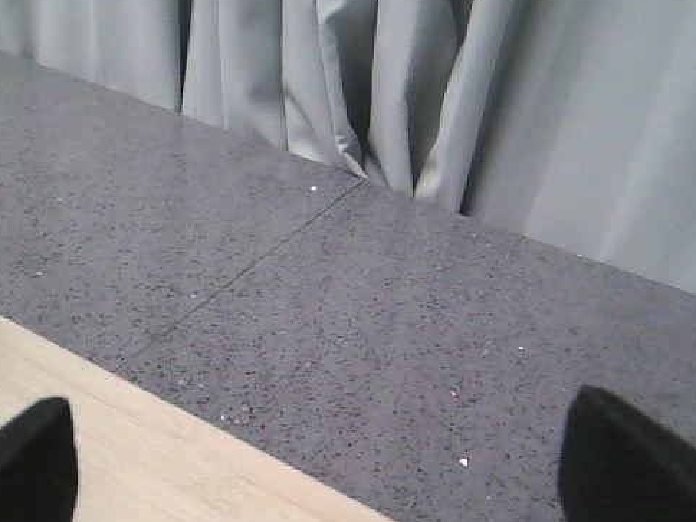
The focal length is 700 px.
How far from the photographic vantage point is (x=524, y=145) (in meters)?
0.564

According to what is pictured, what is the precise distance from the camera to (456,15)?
0.523m

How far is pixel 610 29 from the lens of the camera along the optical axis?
0.500 metres

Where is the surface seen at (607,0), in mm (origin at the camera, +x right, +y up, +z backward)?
(180, 181, -496)

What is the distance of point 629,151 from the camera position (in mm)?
514

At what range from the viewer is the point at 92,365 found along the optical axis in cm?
33.6

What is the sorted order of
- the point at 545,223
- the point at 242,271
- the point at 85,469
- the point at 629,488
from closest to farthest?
the point at 629,488 < the point at 85,469 < the point at 242,271 < the point at 545,223

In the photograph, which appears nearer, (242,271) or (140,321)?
(140,321)

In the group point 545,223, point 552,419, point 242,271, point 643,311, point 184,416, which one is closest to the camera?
point 184,416

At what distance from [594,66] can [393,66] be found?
0.476ft

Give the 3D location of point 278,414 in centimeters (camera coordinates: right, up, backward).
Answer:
(-3.5, -7.7, -35.4)

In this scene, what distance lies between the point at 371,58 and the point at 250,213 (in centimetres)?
16.1

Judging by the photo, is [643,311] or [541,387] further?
[643,311]

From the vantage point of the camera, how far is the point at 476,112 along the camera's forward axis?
534mm

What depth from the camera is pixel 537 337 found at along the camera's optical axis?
0.448 m

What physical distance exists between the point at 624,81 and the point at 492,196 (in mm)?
135

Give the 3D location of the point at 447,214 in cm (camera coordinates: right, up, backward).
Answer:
(8.1, 3.7, -57.2)

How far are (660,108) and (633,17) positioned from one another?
6.5 cm

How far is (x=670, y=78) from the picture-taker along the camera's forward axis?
0.477 m

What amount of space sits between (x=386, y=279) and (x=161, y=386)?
178mm

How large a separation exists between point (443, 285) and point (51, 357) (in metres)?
0.255

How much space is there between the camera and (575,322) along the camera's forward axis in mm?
469

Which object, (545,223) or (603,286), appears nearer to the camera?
(603,286)
